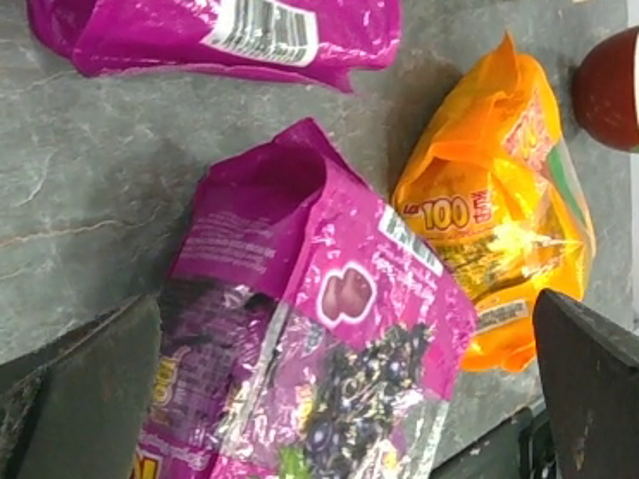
Would the NumPy slice img[:, img.shape[1] // 2:] include the part of the orange bag at [490, 193]?
Yes.
After a pan to centre the orange bag at [490, 193] that goes twice as far as needed, on which side of centre does the orange bag at [490, 193] end up, right or left?
Left.
